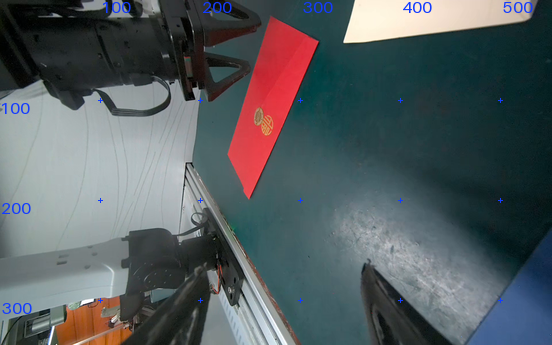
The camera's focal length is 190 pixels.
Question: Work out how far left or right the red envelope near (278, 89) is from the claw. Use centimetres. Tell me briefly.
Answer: Close to 0.6 cm to the left.

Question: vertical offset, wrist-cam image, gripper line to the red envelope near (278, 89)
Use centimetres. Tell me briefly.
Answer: 6.2 cm up in the tool frame.

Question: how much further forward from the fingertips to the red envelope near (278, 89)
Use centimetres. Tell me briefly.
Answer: 20.3 cm or so.

